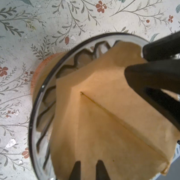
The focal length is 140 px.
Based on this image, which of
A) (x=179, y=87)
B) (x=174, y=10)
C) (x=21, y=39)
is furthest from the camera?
(x=174, y=10)

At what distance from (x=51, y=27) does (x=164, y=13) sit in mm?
233

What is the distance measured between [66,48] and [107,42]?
0.508ft

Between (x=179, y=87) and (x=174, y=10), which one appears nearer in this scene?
(x=179, y=87)

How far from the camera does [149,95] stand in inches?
3.28

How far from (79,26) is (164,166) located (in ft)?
0.67

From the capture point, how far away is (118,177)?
0.11 m

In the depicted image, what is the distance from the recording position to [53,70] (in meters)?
0.08

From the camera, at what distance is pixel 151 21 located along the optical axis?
286 mm

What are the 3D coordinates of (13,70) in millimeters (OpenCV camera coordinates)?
(-108, -26, 205)

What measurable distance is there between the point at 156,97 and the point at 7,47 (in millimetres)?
199

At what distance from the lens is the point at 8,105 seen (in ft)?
0.69

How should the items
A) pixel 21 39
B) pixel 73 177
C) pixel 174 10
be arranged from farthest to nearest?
pixel 174 10
pixel 21 39
pixel 73 177

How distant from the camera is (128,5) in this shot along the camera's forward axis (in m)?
0.26

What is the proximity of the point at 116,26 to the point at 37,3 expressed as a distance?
0.13m

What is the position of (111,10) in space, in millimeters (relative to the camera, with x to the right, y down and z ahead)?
(37, -130, 249)

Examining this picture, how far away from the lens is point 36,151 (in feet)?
0.25

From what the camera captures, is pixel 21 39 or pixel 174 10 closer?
pixel 21 39

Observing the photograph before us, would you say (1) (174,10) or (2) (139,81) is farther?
(1) (174,10)

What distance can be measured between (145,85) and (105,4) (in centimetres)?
21.2

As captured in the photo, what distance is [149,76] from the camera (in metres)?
0.07

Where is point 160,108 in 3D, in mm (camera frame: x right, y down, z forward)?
(39, 10, 81)

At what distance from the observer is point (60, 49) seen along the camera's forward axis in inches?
8.89
